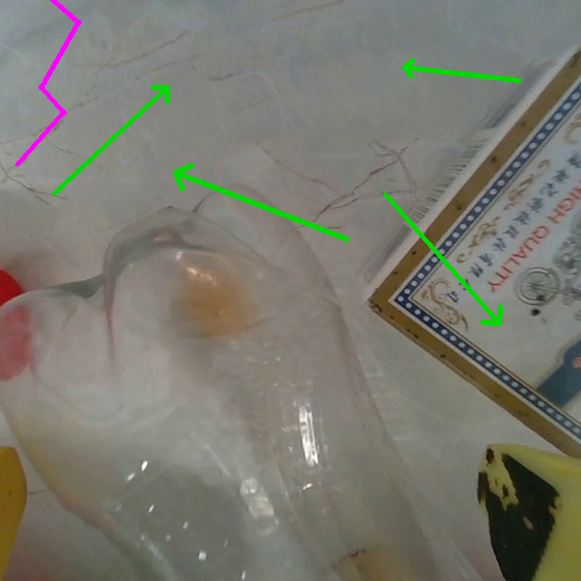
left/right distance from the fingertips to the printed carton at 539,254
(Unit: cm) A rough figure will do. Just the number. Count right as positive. 6
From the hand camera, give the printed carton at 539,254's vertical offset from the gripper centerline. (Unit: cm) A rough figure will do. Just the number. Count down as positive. -4
